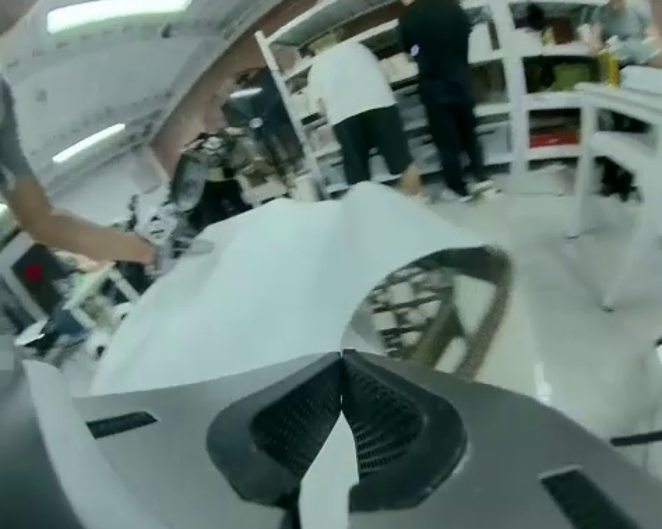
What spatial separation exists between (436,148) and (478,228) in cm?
63.5

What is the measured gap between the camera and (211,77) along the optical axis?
2.351m

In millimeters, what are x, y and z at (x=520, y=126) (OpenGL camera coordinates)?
(1508, 1084, -1108)

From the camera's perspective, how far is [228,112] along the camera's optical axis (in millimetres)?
2289

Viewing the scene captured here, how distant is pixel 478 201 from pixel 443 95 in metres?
0.802

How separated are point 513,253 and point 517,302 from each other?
0.326m

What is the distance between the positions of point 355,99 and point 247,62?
7.990 feet

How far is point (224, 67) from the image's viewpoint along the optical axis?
2.190 meters

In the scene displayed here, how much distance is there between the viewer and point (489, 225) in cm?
111.1

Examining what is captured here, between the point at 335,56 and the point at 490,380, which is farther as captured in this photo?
the point at 335,56

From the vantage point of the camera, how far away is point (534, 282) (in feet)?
2.388

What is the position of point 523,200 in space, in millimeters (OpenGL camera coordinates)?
(1357, 435, -1121)

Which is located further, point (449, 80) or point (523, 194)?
point (523, 194)

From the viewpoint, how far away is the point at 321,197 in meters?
2.418

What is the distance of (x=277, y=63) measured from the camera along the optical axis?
1.518 metres

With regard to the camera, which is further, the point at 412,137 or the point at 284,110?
the point at 284,110

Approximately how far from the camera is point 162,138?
3.603 m
